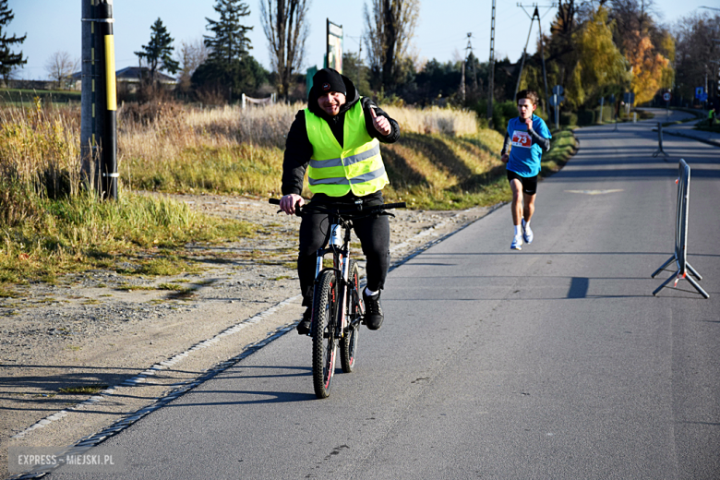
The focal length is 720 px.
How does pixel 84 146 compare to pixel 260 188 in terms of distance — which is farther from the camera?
pixel 260 188

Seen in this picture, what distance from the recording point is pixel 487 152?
29156 mm

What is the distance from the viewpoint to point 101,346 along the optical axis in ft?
18.8

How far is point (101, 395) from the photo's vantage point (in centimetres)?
468

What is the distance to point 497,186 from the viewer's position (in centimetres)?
2012

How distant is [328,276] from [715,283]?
5563mm

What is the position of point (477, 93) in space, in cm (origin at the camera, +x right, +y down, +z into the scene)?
(809, -1006, 4981)

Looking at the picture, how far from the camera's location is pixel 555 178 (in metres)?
22.5

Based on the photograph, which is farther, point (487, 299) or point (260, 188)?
point (260, 188)

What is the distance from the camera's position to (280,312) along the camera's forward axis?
7.00 meters

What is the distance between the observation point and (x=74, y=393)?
471 centimetres

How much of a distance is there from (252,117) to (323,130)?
668 inches

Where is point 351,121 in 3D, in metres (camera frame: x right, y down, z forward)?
(-0.06, -0.79, 4.80)

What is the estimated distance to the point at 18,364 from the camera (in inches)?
206

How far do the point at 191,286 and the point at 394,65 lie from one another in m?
39.2

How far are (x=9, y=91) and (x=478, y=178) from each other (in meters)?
14.7

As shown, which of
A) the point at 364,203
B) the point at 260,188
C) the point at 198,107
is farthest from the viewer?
the point at 198,107

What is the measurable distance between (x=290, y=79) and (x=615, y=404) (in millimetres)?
45692

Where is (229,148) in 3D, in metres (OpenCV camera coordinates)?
(-3.31, -2.33, 18.34)

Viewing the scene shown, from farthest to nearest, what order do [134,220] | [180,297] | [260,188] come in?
[260,188] → [134,220] → [180,297]

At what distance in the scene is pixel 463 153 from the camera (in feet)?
85.0

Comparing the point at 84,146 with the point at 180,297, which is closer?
the point at 180,297

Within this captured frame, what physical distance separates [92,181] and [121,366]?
5.92 metres
